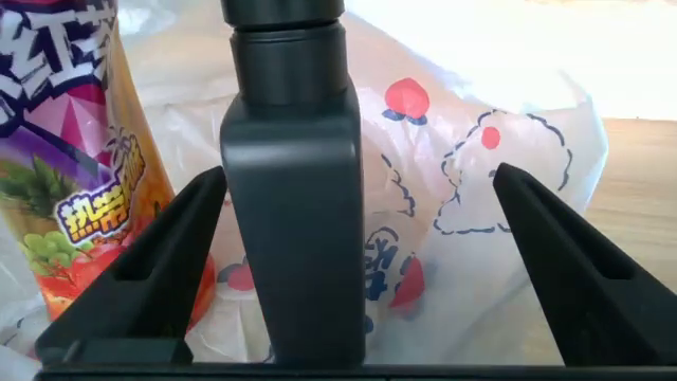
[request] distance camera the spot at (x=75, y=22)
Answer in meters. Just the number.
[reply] 0.085
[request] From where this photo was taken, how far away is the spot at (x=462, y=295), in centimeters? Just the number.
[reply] 15.8
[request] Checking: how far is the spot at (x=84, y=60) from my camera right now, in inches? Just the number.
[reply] 3.5
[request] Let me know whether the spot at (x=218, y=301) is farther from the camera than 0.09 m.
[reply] Yep.
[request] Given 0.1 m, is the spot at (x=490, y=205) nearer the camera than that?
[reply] Nope.
